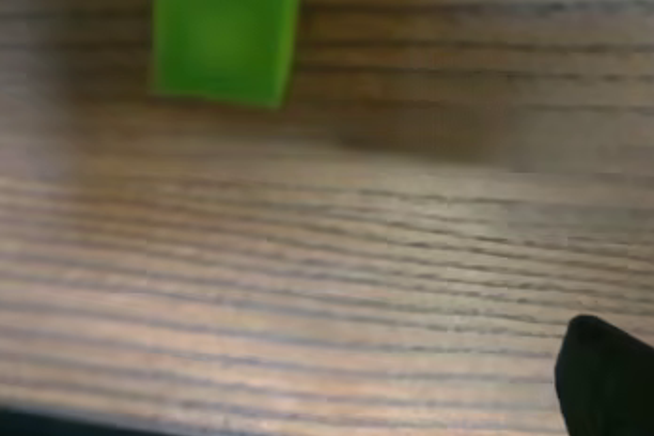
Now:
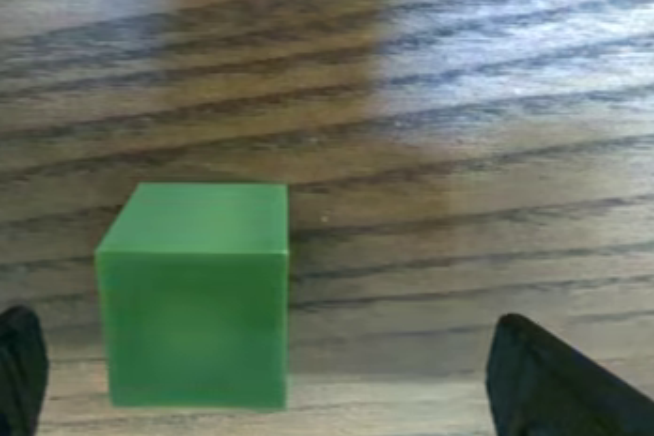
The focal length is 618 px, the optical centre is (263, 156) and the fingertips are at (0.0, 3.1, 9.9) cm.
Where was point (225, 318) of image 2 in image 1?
[242, 28]
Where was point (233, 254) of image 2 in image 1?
out of view
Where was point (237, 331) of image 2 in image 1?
[250, 39]
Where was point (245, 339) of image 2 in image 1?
[255, 46]
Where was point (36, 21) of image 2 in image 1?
out of view
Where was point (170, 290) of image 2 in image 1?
[205, 0]
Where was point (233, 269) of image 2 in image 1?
out of view
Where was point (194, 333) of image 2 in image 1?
[219, 38]
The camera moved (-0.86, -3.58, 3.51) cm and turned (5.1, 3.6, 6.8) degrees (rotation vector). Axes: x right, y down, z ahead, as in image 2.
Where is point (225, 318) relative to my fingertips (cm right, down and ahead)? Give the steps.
Match in image 1: (242, 28)
Lens distortion: small
Without the rotation = (242, 28) rotated by (-5.1, -3.6, -6.8) degrees = (192, 90)
Disparity in y = 90 - 318 = -228 px
Pixels from centre = 90 - 156 = -66 px
Depth = (focal length * move down - pixels from centre * move ahead) / disparity = (618 * (-3.58) - (-66) * 3.51) / (-228) = (-2212.44 - (-231.66)) / (-228) = -1980.78 / (-228) = 8.7 cm
Right of the camera = (x - centre x) * depth / focal length = (225 - 263) * 8.7 / 618 = -0.5 cm
Down from the camera = (y - centre y) * depth / focal length = (318 - 156) * 8.7 / 618 = 2.3 cm
Offset = (right, down, depth) - fingertips = (-0.5, 2.3, 8.7) - (0.0, 3.1, 9.9) = (-0.5, -0.8, -1.2) cm
Between the fingers? maybe
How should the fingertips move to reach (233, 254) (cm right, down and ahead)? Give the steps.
Match in image 1: out of view, so can't triangulate
Depth: about 8.3 cm
Right of the camera = (x - centre x) * depth / focal length = (233 - 263) * 8.3 / 618 = -0.4 cm
Down from the camera = (y - centre y) * depth / focal length = (254 - 156) * 8.3 / 618 = 1.3 cm
Offset = (right, down, depth) - fingertips = (-0.4, 1.3, 8.3) - (0.0, 3.1, 9.9) = (-0.4, -1.8, -1.6) cm
Between the fingers? no
